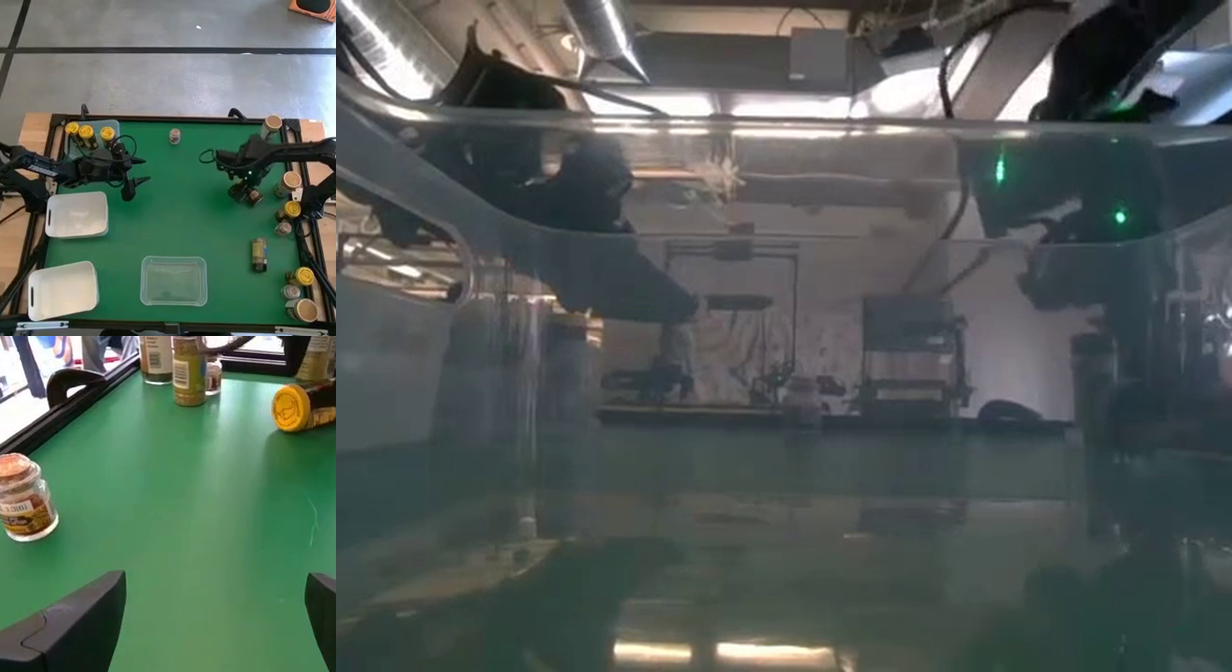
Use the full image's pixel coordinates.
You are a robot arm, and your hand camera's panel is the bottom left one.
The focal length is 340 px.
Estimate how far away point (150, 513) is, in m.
0.29
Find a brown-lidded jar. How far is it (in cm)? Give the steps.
Location: (20, 496)
Edge pixels: (2, 455), (37, 538)
Apparent size = √((37 - 2)² + (538 - 455)²) = 90 px
Real size ≈ 6.5 cm
Distance = focal length · real size / apparent size = 340 · 6.5 / 90 = 24.6 cm
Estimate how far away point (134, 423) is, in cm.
41.6
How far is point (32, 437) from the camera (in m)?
0.37
